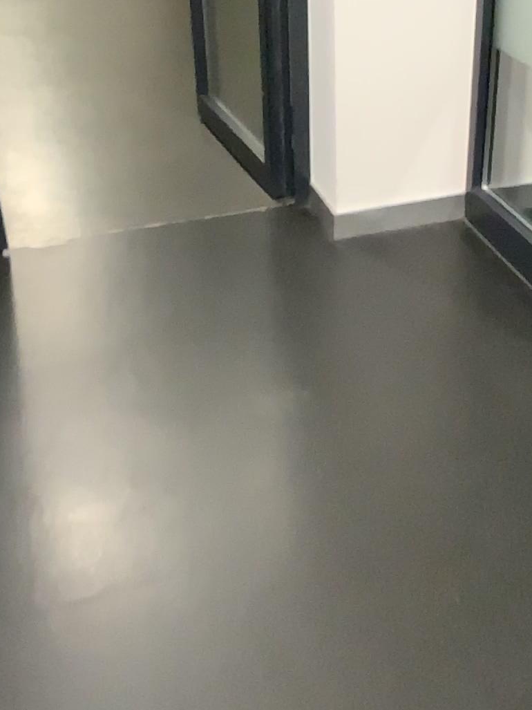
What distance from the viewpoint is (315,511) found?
7.12 feet

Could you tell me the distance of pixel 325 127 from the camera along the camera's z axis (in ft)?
10.4

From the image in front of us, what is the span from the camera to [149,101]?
438cm

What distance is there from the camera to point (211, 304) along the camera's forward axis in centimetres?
291

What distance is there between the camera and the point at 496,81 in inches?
122

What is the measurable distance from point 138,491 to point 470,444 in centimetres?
69

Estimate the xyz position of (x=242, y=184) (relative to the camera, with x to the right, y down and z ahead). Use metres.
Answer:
(-0.08, -0.56, 3.64)

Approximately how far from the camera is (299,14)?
3.10m

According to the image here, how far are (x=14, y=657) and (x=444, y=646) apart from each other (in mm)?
725

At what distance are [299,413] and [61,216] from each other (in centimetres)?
135

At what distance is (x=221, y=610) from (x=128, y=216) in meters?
1.78

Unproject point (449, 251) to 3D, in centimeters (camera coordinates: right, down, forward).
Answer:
(51, -28, 309)

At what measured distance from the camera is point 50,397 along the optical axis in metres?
2.55

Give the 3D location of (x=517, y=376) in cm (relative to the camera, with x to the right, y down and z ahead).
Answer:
(57, 5, 254)

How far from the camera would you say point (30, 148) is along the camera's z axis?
12.9ft

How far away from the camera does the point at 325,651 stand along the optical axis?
1861 millimetres
